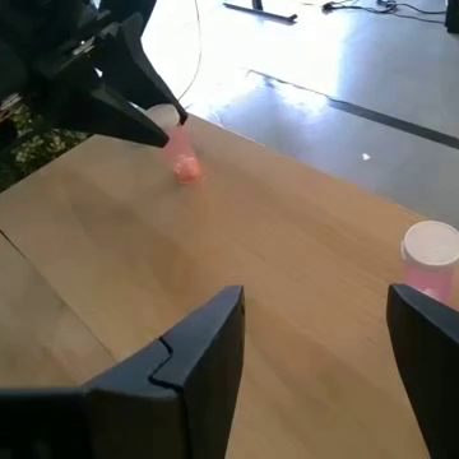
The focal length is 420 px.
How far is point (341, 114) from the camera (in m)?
2.07
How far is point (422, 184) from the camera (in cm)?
166.5
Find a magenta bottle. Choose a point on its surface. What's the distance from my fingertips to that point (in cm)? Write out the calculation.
Where the fingertips would meet: at (323, 300), depth ~ 10.9 cm
Magenta bottle: at (431, 259), depth ~ 18.3 cm
Forward = object depth - fingertip depth = 18.3 - 10.9 = 7.4 cm
Right of the fingertips ~ 5.5 cm
Down from the fingertips ~ -0.5 cm
Total distance = sqrt(forward**2 + right**2 + down**2) = sqrt(7.4**2 + 5.5**2 + (-0.5)**2) = 9.2 cm
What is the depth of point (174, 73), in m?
2.58
